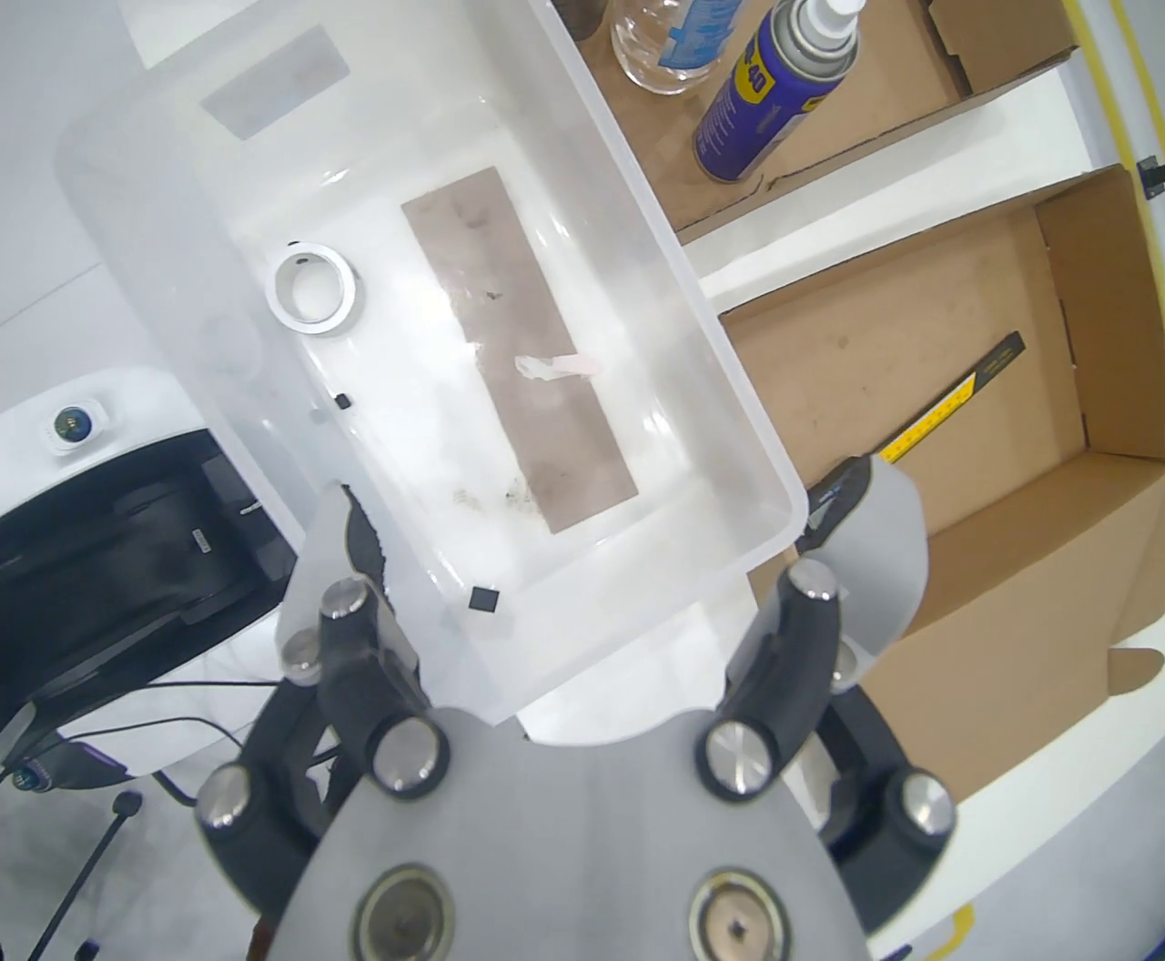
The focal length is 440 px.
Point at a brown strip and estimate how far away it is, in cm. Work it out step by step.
Pixel: (518, 273)
Endpoints: (448, 186), (593, 515)
Span in pixels = √((593 - 448)² + (515 - 186)²) = 360 px
True span ≈ 21.5 cm
Distance = focal length · true span / span in pixels = 440 · 21.5 / 360 = 26.3 cm
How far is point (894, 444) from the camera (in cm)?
29.7
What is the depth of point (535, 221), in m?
0.256
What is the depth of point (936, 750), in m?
0.327
